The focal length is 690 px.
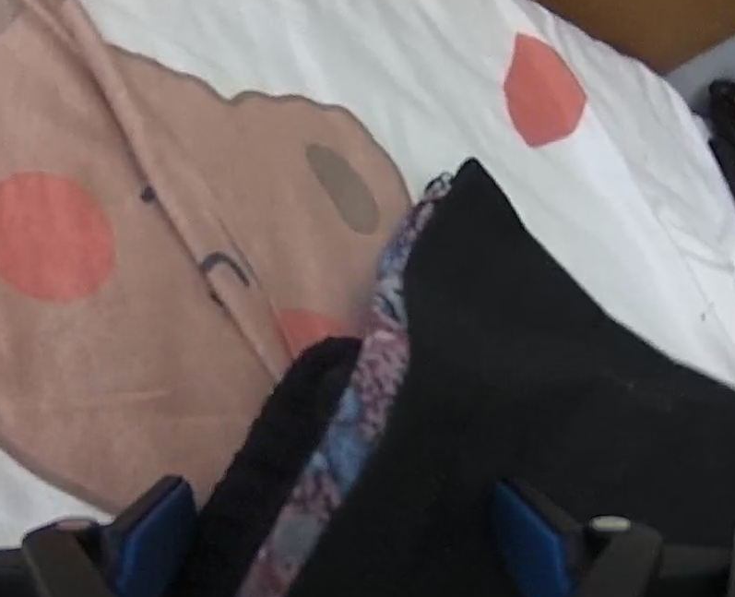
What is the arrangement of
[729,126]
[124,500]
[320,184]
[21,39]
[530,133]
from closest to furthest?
1. [124,500]
2. [21,39]
3. [320,184]
4. [530,133]
5. [729,126]

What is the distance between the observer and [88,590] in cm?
7.7

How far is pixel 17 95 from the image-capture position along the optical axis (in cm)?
17.9

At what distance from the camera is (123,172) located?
0.191 metres

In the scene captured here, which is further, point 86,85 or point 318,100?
point 318,100

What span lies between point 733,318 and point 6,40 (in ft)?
1.359

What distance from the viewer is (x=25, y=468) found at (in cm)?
14.1

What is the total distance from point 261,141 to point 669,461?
0.612 ft

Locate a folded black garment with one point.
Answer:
(535, 399)

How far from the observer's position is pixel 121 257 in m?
0.180

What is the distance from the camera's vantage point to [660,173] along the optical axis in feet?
1.414

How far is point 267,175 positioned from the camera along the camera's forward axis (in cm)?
23.0

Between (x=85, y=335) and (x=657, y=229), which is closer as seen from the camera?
(x=85, y=335)

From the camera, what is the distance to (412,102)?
0.305m

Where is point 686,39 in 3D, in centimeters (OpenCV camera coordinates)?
(26.3, -21.6, 49.4)

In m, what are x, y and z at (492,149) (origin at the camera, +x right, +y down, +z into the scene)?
(0.061, -0.073, 0.325)

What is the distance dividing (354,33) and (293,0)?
3.3 cm

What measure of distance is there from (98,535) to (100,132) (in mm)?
133

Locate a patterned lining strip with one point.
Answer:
(383, 365)
